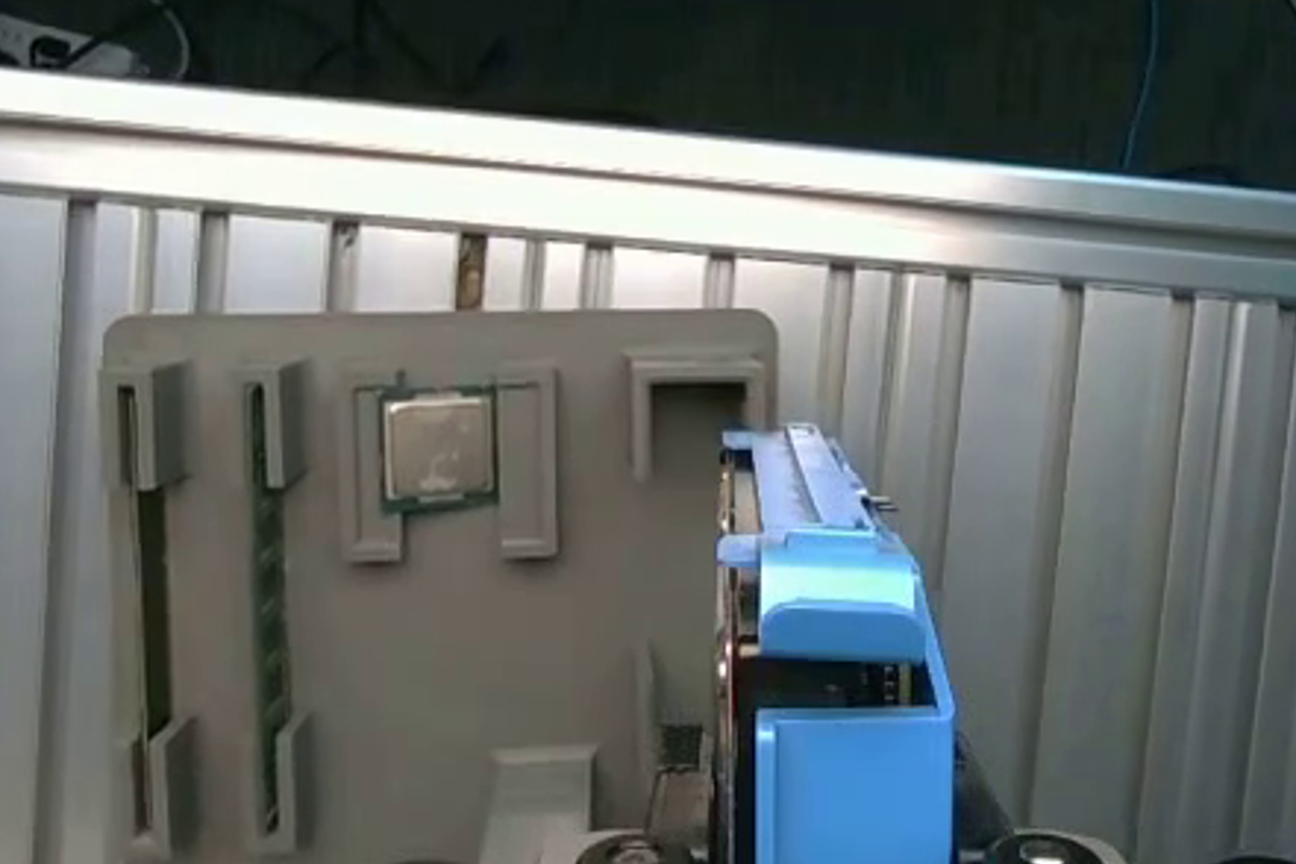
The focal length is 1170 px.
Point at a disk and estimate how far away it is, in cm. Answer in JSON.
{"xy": [847, 783], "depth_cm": 11.4}
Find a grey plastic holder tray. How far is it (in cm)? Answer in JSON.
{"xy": [589, 489], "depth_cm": 36.5}
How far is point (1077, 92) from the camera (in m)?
1.21
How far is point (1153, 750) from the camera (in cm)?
39.9
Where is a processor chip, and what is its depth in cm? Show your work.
Pixel: (442, 451)
Edge pixels: (439, 392), (439, 504)
Span in the image = 504 - 392 = 112 px
Physical span ≈ 3.4 cm
Distance from the camera = focal length × physical span / span in the image = 1170 × 3.4 / 112 = 35.5 cm
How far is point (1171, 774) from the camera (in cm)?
40.0
